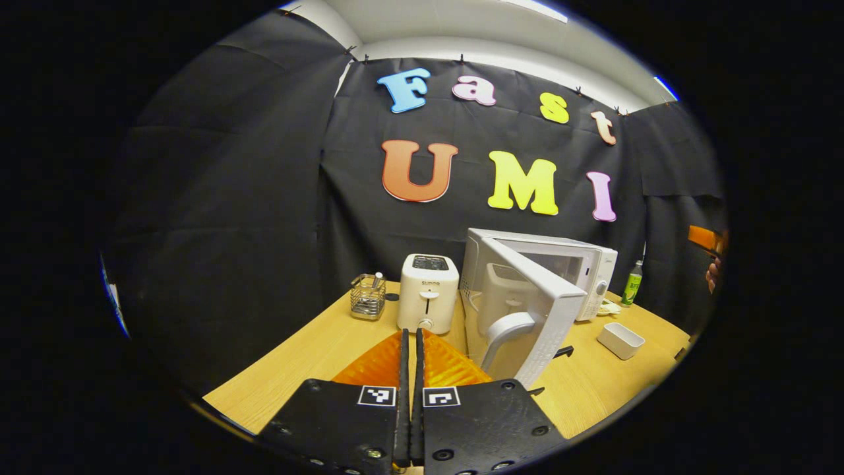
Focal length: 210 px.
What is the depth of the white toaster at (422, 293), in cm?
42.0
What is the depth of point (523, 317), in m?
0.14
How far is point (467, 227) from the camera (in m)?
0.81
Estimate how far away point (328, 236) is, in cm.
80.6
